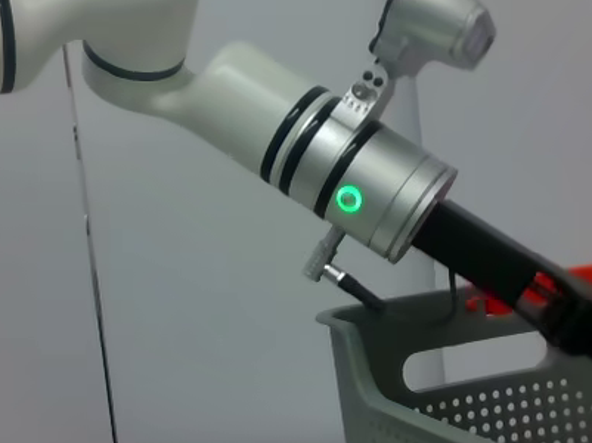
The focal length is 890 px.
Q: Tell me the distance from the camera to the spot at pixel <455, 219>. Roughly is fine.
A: 51cm
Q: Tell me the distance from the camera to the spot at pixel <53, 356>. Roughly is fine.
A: 85cm
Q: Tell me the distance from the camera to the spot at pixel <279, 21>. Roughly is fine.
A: 90cm
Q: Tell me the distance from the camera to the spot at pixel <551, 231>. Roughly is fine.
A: 78cm
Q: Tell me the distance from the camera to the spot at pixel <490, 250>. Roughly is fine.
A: 51cm
